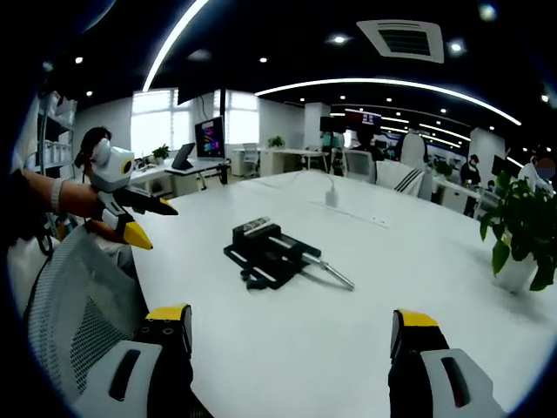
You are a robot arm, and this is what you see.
Query: How far is the spot at (x=220, y=193) from where the picture was taken? (Unit: metres) Roughly is fine. Answer in a sentence.
Result: It's 0.7 meters away.
Query: In this picture, how far from the camera is the spot at (x=144, y=144)? (Unit: metres) Roughly is fine. Tell me briefly.
Result: 2.8 meters from the camera.
Query: Is the distance from the camera to the spot at (x=295, y=128) greater than the distance to the spot at (x=241, y=357)? True or false?
Result: true
Query: Can you tell me whether the spot at (x=179, y=181) or the spot at (x=375, y=151) is closer to the camera? Tell me briefly.
Result: Looks like the spot at (x=375, y=151).
Query: How much distance separates the camera from the spot at (x=361, y=78)? (Unit: metres) Roughly is fine. Tell me briefly.
Result: Roughly 2.8 meters.
